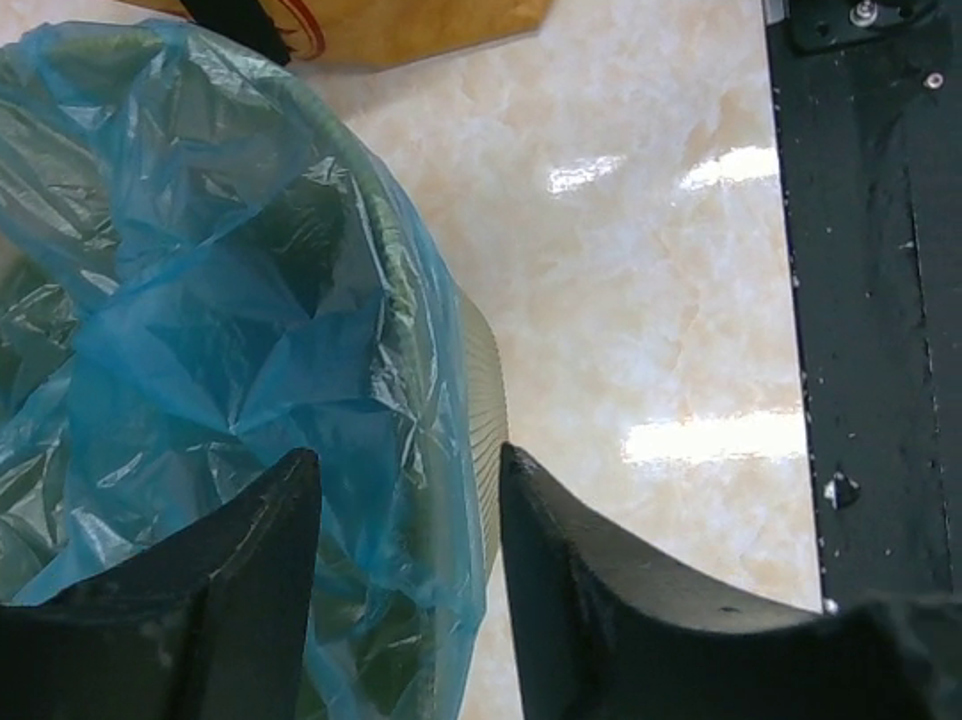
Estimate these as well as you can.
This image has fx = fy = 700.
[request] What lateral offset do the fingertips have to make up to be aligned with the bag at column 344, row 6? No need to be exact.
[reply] 4 cm left
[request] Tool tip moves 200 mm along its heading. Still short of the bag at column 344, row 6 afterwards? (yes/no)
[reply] yes
